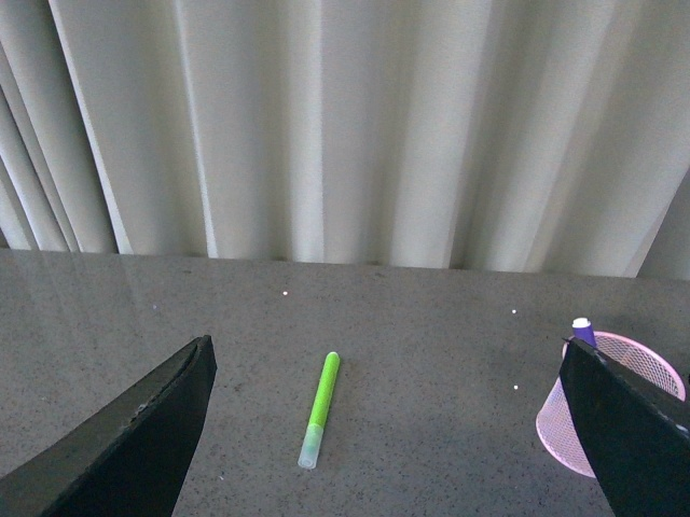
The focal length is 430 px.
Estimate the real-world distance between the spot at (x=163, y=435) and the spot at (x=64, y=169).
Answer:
Roughly 62.3 cm.
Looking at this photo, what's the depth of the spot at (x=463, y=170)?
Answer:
It's 56.8 cm away.
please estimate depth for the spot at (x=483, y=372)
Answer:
Roughly 47.6 cm.
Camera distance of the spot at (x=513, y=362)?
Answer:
That's 49.3 cm.
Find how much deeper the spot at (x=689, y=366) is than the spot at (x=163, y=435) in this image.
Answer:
About 42.7 cm.
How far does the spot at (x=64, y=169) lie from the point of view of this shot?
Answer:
It's 57.2 cm away.
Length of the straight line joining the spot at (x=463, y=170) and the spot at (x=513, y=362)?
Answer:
Estimated: 25.1 cm.
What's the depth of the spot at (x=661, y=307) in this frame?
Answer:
The camera is 59.8 cm from the spot at (x=661, y=307).
